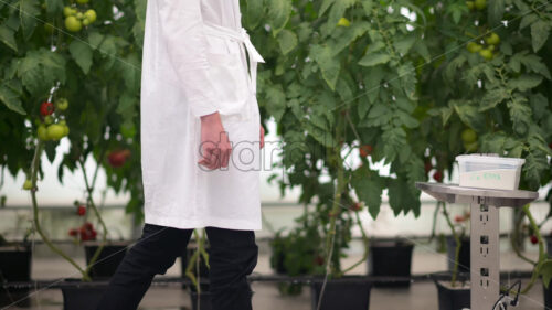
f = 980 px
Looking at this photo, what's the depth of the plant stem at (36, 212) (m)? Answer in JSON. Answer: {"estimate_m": 4.435}
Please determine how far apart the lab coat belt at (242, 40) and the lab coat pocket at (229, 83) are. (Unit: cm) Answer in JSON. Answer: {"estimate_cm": 19.6}
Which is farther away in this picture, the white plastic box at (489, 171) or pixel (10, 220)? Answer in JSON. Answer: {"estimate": "pixel (10, 220)"}
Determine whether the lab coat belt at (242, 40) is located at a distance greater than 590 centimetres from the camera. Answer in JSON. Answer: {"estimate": false}
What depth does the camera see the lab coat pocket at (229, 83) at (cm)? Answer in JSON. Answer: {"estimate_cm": 317.0}
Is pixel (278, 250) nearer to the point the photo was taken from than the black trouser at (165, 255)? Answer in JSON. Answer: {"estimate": false}
